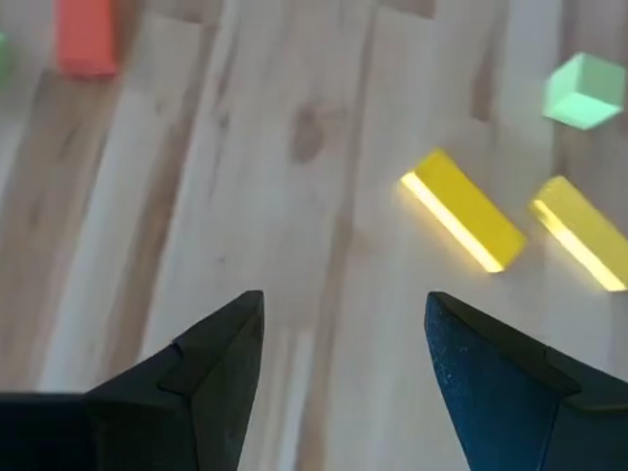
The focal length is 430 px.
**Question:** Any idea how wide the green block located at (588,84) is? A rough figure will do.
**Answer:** 5cm

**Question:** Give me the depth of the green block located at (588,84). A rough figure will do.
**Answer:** 25cm

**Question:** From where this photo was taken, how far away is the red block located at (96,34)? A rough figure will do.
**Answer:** 23cm

